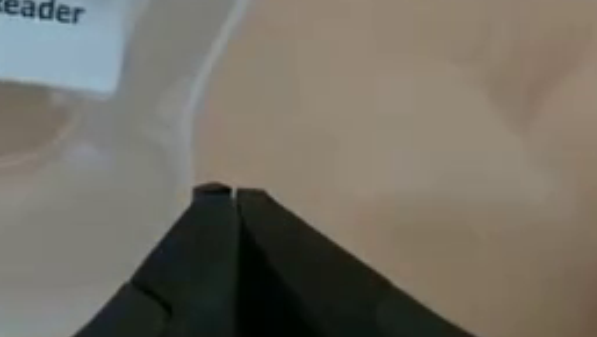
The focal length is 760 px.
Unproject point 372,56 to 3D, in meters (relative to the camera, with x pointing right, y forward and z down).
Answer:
(0.017, 0.189, -0.028)

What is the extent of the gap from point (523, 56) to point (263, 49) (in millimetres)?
72

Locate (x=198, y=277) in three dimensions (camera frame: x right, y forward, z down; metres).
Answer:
(-0.010, 0.076, 0.011)

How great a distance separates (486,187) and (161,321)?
15.2cm

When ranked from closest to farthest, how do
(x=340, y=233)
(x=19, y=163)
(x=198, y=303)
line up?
1. (x=198, y=303)
2. (x=19, y=163)
3. (x=340, y=233)

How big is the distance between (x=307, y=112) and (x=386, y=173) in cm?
2.6

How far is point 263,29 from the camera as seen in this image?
0.581 ft

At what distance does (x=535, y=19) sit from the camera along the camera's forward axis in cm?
20.7

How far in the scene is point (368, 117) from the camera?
0.190 meters

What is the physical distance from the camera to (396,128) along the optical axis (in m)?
0.194

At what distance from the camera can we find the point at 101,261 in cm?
16.8

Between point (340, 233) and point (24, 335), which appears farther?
point (340, 233)

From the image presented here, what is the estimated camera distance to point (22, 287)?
0.529 feet

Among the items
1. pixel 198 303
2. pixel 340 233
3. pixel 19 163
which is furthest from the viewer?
pixel 340 233

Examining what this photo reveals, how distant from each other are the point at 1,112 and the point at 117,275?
0.045 m

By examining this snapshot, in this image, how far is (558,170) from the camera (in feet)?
0.703

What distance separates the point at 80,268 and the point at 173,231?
86mm

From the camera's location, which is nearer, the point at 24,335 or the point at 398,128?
the point at 24,335

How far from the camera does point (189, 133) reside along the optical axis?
0.173 m

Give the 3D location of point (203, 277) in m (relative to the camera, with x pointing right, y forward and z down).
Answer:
(-0.010, 0.076, 0.011)

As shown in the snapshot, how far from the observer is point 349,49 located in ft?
0.612

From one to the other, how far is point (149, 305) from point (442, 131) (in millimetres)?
141

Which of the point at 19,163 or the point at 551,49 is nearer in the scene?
the point at 19,163
